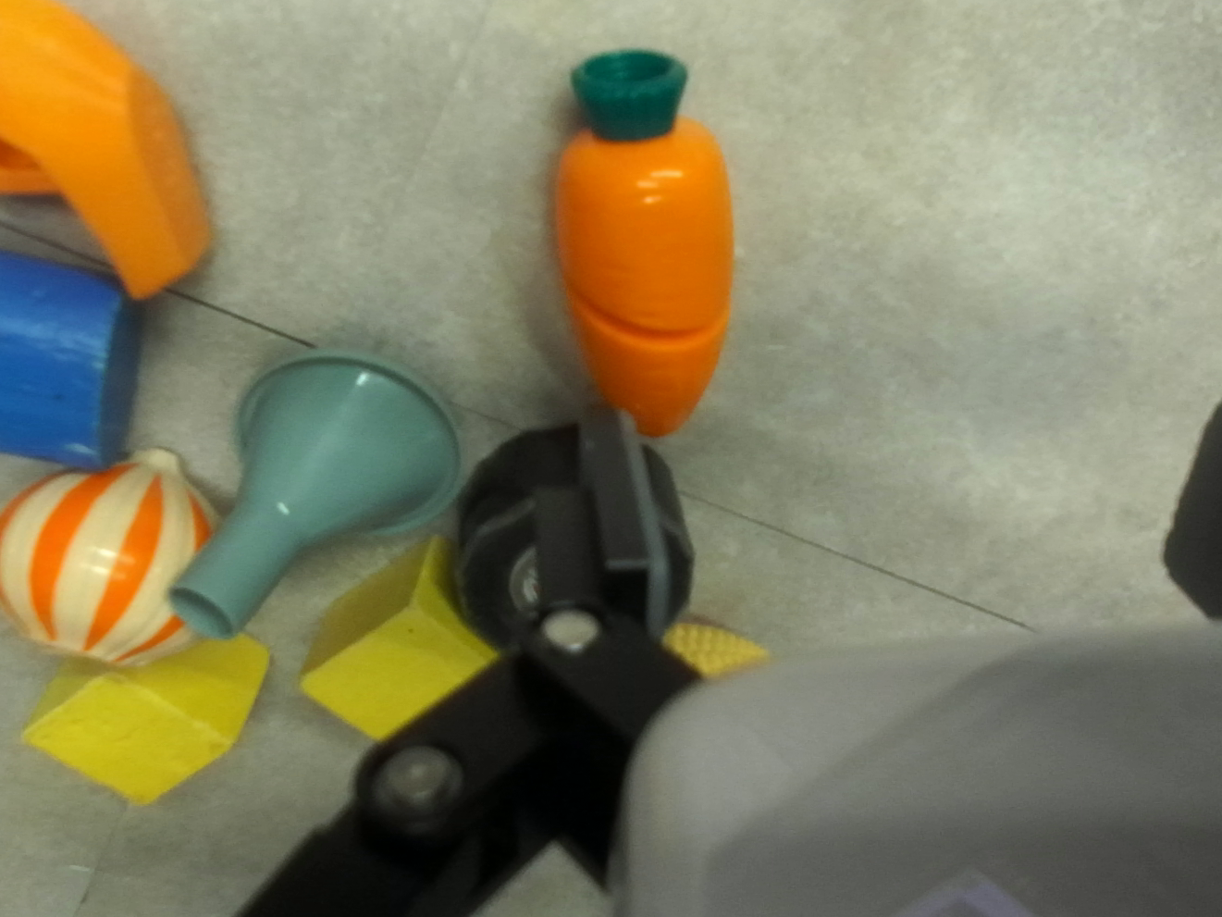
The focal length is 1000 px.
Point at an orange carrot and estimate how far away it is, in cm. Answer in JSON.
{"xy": [648, 252], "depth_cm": 18.3}
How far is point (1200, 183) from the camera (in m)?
0.214
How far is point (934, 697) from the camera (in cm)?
7.8
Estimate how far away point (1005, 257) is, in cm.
22.2
